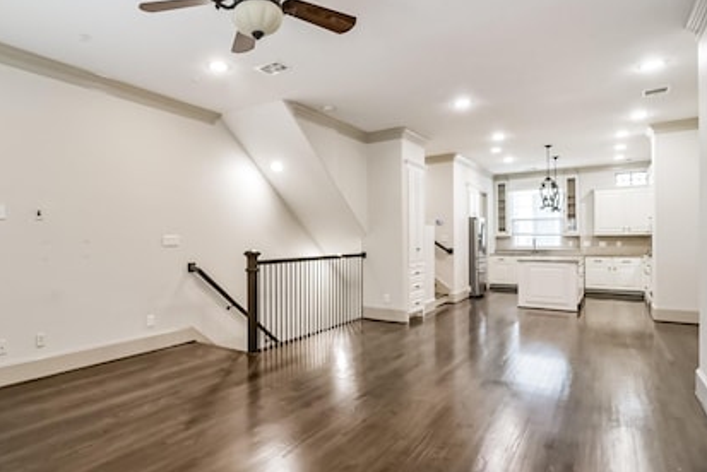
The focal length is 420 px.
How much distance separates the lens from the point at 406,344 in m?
5.36

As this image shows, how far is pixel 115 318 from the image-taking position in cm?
410

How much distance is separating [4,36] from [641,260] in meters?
11.3

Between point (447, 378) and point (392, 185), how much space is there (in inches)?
135

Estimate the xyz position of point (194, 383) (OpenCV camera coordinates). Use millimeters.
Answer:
(-1449, 1334, 3594)

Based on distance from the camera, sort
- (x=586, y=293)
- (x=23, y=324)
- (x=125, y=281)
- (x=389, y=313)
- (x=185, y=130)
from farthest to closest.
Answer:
(x=586, y=293)
(x=389, y=313)
(x=185, y=130)
(x=125, y=281)
(x=23, y=324)

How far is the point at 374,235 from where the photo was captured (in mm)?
6957

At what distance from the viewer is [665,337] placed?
6.21 metres

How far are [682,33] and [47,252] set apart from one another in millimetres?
5799

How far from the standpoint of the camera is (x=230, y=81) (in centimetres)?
427

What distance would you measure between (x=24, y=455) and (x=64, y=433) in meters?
0.30

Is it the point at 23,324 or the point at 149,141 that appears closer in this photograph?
the point at 23,324

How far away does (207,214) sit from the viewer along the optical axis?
521cm

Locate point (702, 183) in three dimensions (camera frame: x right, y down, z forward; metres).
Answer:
(2.59, -0.40, 3.71)

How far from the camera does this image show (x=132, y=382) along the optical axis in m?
3.53

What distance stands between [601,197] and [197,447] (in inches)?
407

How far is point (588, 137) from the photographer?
25.7 feet

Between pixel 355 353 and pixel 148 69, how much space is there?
374 centimetres

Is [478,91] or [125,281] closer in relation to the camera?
[125,281]

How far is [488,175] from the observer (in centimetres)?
1174

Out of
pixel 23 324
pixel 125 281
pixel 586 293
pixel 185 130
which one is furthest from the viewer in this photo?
pixel 586 293

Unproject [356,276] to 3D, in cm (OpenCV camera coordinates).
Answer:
(-1, 66, 703)

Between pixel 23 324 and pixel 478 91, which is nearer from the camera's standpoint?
pixel 23 324
